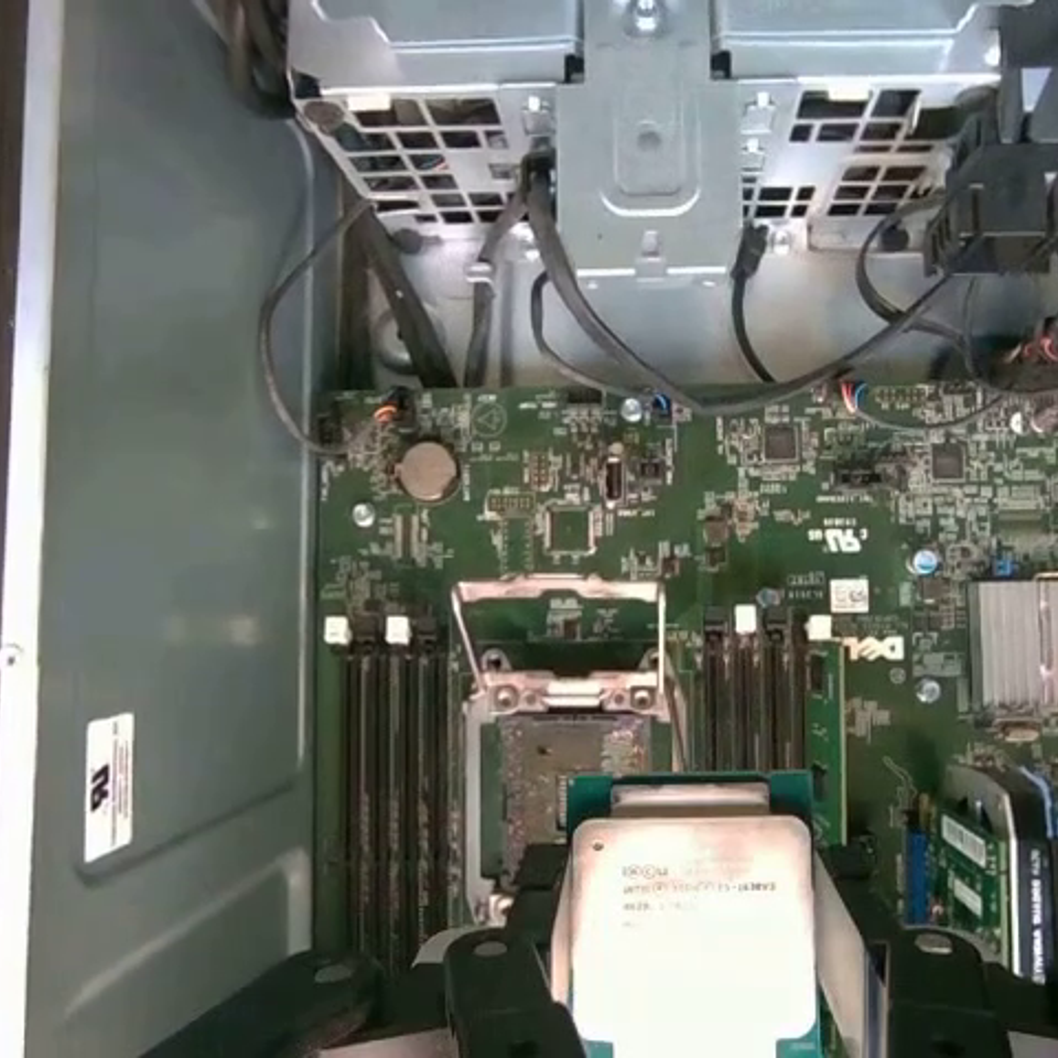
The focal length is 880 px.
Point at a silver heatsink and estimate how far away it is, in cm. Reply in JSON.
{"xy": [1041, 633], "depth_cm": 29.1}
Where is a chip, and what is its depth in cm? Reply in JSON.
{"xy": [783, 441], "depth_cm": 30.6}
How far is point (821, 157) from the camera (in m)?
0.275
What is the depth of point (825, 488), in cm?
30.5
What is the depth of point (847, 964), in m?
0.127
